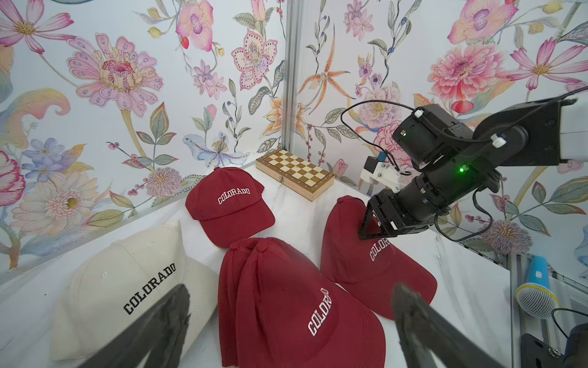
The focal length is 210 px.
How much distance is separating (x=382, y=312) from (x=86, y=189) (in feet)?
2.111

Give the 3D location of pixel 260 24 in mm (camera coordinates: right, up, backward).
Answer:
(-90, 422, -603)

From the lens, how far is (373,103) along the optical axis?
0.599 meters

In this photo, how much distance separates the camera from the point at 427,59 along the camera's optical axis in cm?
48.2

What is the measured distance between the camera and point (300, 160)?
2.317 feet

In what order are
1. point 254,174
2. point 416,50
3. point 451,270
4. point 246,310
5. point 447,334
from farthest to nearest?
point 254,174 → point 416,50 → point 451,270 → point 246,310 → point 447,334

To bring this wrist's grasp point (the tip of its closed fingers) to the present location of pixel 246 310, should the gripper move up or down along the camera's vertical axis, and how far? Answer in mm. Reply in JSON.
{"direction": "down", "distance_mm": 102}

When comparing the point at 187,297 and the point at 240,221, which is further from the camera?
the point at 240,221

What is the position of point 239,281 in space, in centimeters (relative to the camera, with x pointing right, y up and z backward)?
(-6.7, -12.4, -26.9)

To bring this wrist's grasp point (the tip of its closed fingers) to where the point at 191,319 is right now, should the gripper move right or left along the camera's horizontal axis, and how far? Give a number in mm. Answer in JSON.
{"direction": "left", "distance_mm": 157}

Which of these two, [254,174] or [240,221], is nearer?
[240,221]

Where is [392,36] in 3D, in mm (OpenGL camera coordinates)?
(251, 331, -512)

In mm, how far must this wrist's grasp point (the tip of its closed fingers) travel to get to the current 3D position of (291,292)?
201

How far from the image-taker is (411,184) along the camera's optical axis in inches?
12.80

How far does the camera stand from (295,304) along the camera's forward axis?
273 mm

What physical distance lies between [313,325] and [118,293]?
27.9 cm

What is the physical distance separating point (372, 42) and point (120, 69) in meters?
0.591

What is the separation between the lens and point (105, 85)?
1.359 feet

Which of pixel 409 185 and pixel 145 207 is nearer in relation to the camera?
pixel 409 185

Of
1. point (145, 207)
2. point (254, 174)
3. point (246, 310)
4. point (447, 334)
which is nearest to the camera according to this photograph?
point (447, 334)

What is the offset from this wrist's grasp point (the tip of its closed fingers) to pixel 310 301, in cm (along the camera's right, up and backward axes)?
(2.6, -10.5, -18.4)

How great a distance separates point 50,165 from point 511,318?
907 mm

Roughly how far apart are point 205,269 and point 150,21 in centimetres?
48.6

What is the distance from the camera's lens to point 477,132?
0.254 metres

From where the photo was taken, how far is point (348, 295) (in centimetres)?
36.4

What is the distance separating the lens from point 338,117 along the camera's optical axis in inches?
27.02

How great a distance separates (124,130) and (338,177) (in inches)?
25.10
